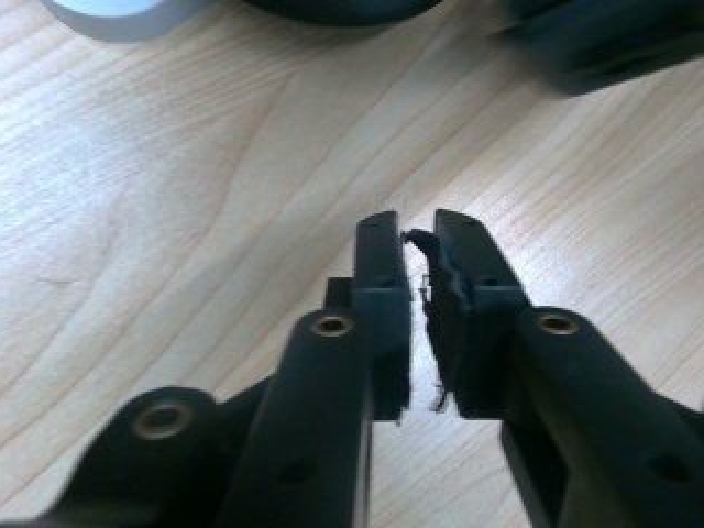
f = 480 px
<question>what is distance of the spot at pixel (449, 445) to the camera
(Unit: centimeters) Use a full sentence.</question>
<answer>From the lens, the spot at pixel (449, 445) is about 13.9 cm away.</answer>
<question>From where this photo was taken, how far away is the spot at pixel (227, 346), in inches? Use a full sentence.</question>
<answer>The distance from the camera to the spot at pixel (227, 346) is 5.2 in.</answer>
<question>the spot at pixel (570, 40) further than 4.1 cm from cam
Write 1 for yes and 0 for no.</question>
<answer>1</answer>
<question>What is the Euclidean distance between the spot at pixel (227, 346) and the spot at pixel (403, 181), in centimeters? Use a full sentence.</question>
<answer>Taking depth into account, the spot at pixel (227, 346) and the spot at pixel (403, 181) are 6.9 cm apart.</answer>
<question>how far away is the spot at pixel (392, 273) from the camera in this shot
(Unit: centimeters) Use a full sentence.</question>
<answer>The range from the camera to the spot at pixel (392, 273) is 8.3 cm.</answer>
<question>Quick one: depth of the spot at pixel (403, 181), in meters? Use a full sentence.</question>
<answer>The camera is separated from the spot at pixel (403, 181) by 0.142 m.</answer>
